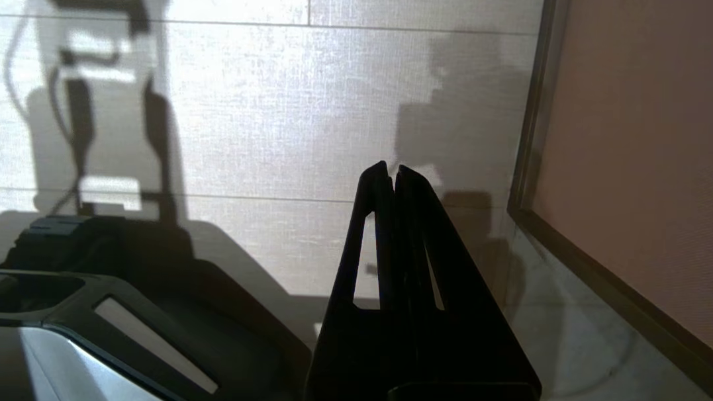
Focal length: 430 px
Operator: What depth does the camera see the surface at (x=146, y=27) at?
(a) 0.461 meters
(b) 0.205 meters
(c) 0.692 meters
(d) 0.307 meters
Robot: a
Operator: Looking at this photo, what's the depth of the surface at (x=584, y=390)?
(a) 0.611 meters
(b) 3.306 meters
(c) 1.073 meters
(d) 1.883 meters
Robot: a
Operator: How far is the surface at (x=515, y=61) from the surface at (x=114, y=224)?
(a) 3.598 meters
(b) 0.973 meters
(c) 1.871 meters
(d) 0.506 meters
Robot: d
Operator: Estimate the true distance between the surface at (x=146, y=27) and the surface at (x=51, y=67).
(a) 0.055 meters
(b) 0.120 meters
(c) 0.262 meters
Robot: b
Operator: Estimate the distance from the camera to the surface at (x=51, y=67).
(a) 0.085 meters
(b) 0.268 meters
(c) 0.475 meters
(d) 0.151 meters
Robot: c
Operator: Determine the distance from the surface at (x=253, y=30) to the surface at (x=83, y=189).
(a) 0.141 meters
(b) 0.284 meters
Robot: b
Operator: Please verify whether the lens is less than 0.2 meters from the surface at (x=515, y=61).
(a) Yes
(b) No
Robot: b
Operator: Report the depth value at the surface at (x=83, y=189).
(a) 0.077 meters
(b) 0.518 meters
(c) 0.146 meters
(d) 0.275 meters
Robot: b
